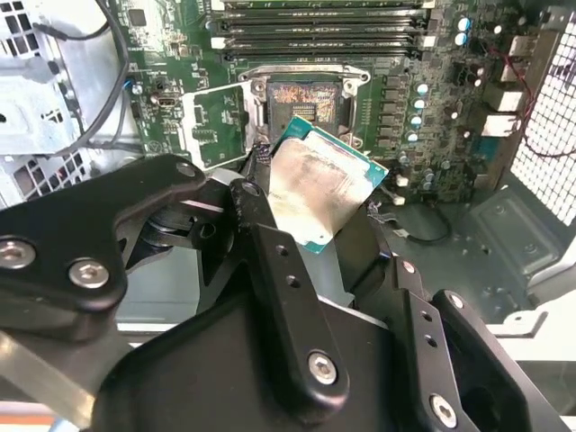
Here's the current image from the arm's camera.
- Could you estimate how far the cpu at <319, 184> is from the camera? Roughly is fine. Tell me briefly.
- Around 144 millimetres.
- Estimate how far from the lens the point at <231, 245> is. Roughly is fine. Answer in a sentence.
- It's roughly 98 millimetres from the lens.
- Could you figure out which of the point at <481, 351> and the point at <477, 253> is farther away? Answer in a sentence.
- I think the point at <477, 253>.
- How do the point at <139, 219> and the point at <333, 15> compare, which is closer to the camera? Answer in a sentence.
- I'd say the point at <139, 219>.
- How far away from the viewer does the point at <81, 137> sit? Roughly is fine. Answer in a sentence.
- It's 243 millimetres away.
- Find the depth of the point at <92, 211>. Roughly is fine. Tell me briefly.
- Estimated at 73 millimetres.
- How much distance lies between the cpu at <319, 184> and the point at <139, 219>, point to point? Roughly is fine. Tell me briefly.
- Close to 78 millimetres.
